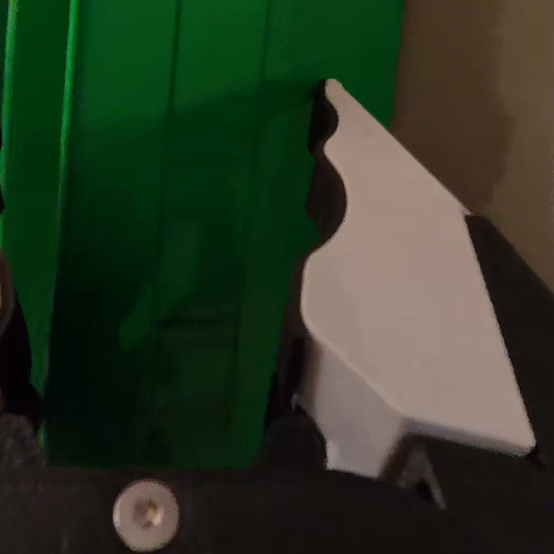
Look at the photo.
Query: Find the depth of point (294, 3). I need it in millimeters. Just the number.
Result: 132
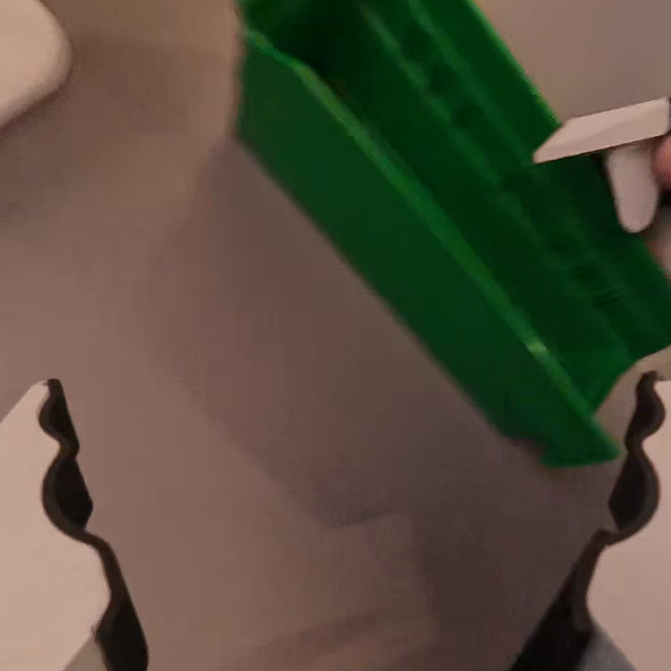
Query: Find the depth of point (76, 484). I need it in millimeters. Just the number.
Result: 98
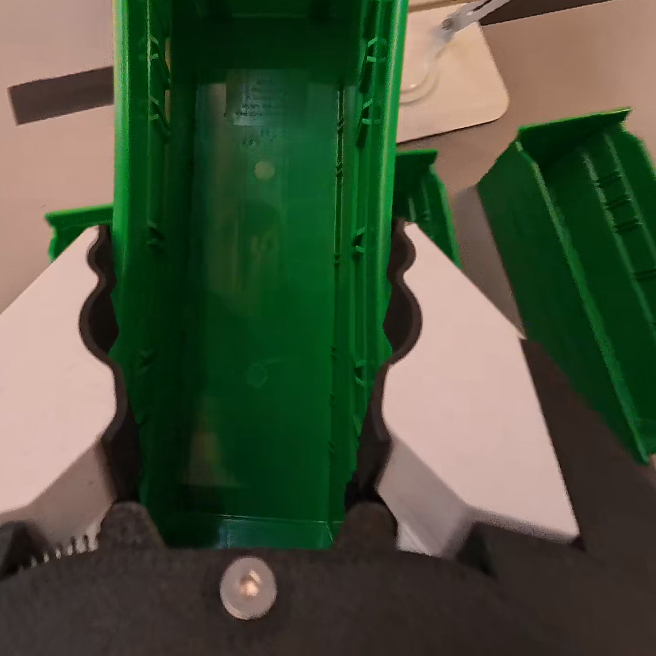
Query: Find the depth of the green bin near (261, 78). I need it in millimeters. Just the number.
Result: 210
